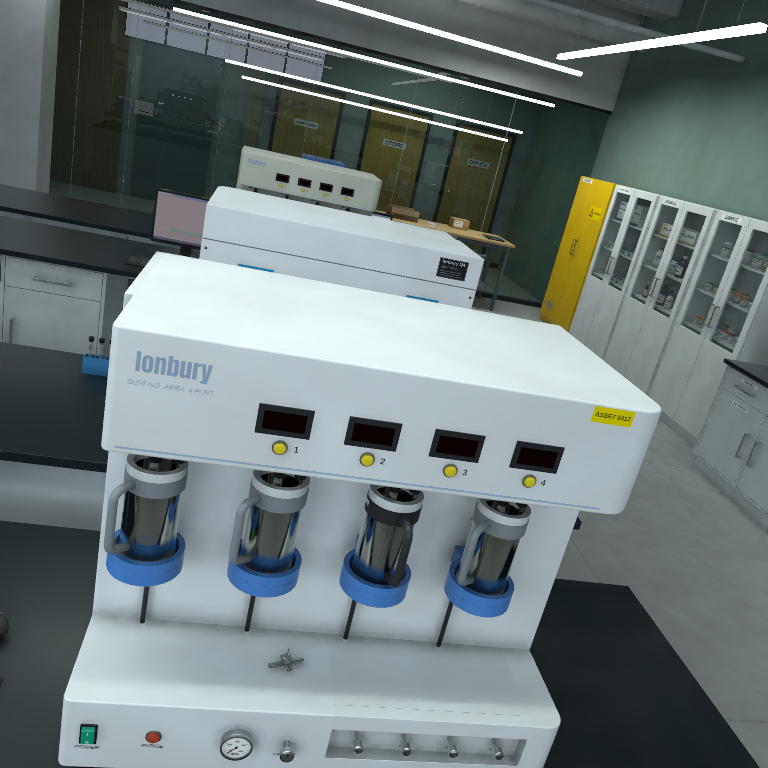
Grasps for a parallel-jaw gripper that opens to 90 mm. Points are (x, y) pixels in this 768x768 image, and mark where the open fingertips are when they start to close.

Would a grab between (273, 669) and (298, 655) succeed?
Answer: Yes

